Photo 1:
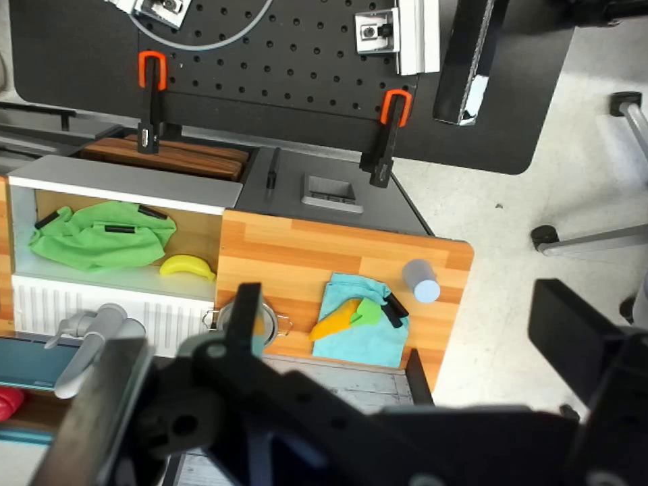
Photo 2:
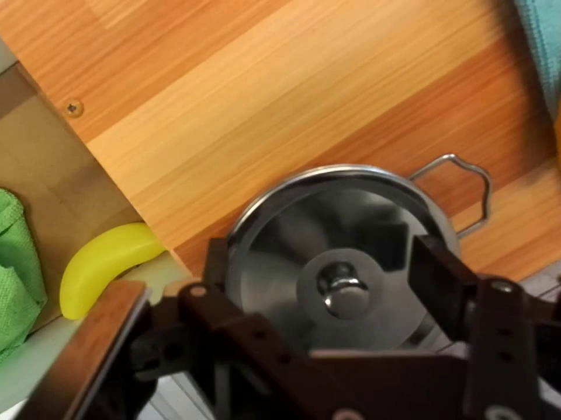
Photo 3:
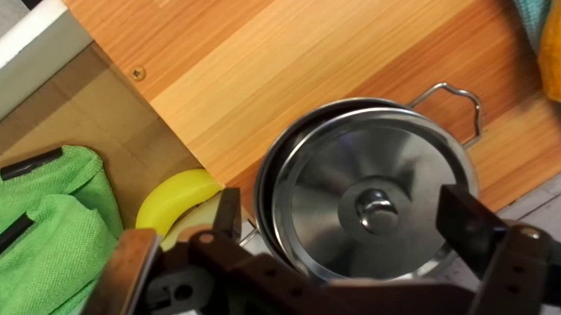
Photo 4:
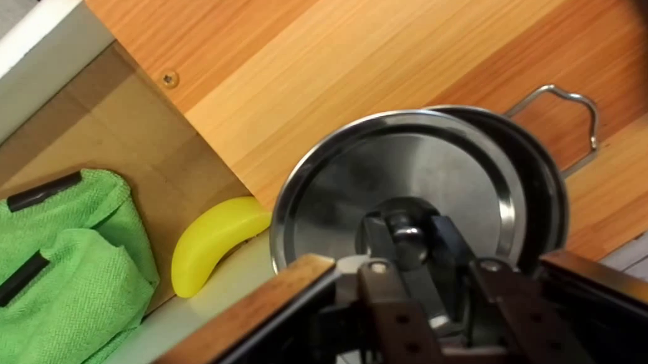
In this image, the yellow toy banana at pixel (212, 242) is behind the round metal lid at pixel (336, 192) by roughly 119 millimetres.
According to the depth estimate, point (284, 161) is 203 millimetres from the camera.
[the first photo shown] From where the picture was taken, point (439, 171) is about 1261 millimetres away.
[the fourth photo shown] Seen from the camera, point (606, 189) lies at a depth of 201 millimetres.
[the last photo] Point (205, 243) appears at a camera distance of 296 millimetres.
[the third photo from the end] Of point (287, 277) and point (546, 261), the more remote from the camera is point (546, 261).
